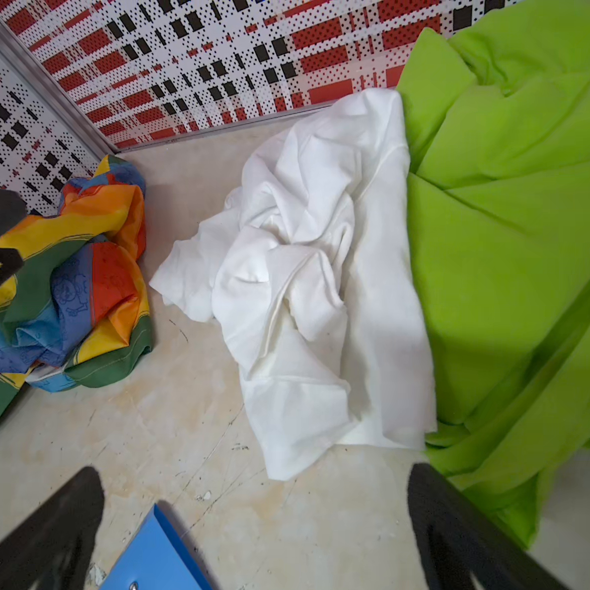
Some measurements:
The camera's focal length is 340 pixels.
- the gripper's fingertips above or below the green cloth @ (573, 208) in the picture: below
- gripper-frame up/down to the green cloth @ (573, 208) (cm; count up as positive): 5.0
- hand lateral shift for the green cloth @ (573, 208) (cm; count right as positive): 15.2
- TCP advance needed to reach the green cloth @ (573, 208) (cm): 9.6
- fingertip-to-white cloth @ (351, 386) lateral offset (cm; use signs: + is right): 6.4
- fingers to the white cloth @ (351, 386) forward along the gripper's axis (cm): 10.7
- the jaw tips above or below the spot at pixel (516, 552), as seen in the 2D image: above
